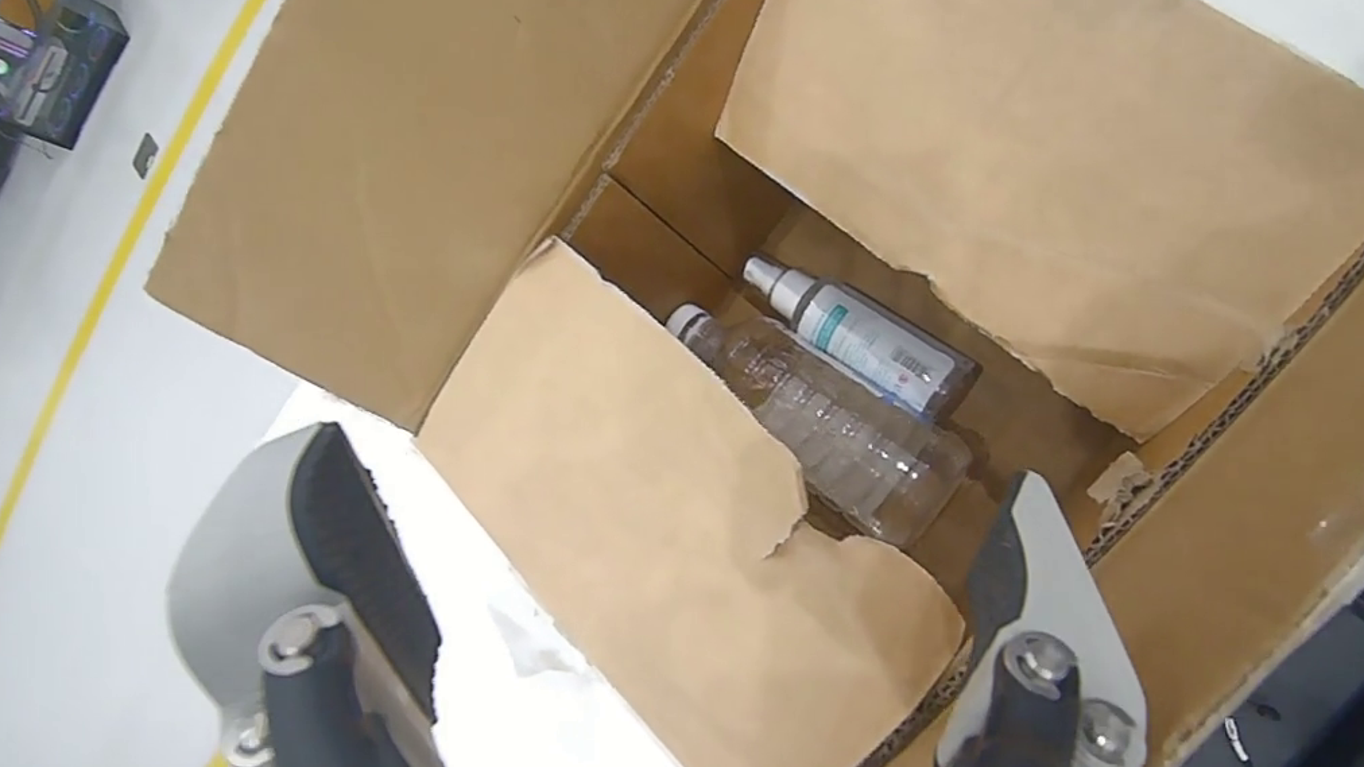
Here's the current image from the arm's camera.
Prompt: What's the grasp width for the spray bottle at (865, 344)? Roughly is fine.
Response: 4 cm wide.

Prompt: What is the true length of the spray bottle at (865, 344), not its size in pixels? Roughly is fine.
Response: I'd put the spray bottle at (865, 344) at 14 cm.

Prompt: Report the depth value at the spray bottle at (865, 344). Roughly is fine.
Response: That's 34 cm.

